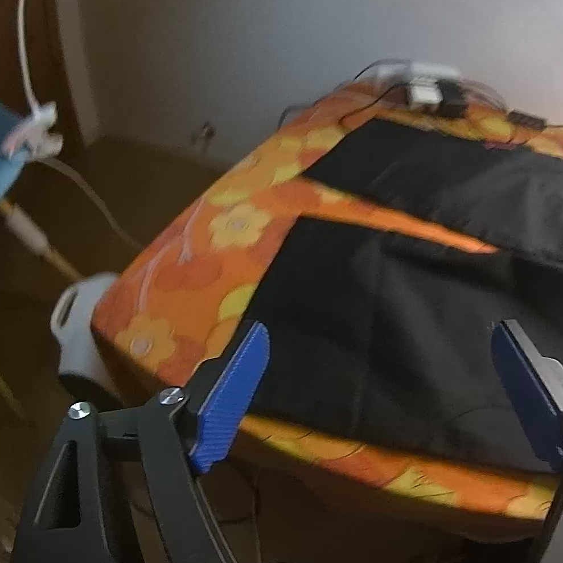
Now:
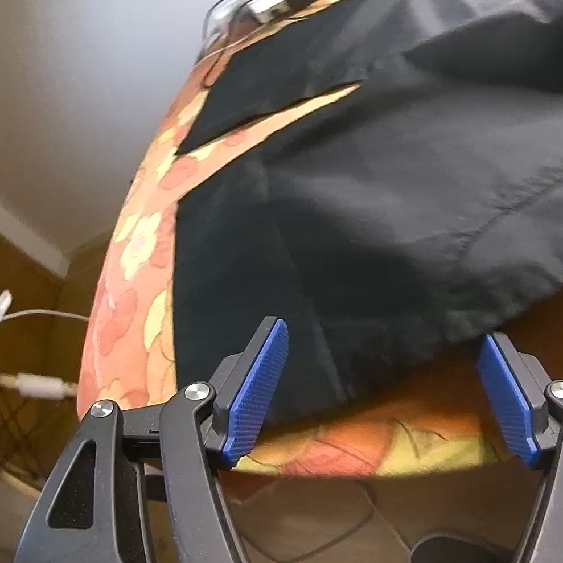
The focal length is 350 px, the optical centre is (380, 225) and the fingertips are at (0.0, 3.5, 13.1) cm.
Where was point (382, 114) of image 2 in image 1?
[474, 283]
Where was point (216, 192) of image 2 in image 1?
[333, 240]
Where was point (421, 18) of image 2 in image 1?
[530, 213]
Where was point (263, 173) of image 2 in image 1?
[378, 258]
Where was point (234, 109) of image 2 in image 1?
[368, 180]
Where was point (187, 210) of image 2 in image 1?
[299, 234]
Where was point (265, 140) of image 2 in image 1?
[389, 232]
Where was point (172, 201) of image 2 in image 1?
[286, 214]
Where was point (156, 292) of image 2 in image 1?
[245, 280]
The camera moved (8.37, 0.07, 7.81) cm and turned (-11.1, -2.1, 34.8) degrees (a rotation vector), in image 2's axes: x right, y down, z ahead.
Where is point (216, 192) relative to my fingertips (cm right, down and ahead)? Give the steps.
Same point in image 1: (333, 240)
Lens distortion: too large to triangulate
Depth ~ 22.1 cm
Right of the camera ~ -11.4 cm
Down from the camera ~ -2.3 cm
Offset = (right, down, depth) - fingertips = (-11.4, -2.3, 22.1) - (0.0, 3.5, 13.1) = (-11.4, -5.8, 9.0) cm
Between the fingers? no
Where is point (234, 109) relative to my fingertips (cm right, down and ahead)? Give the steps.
Same point in image 1: (368, 180)
Lens distortion: too large to triangulate
Depth ~ 28.4 cm
Right of the camera ~ -13.3 cm
Down from the camera ~ -10.5 cm
Offset = (right, down, depth) - fingertips = (-13.3, -10.5, 28.4) - (0.0, 3.5, 13.1) = (-13.3, -14.0, 15.3) cm
Between the fingers? no
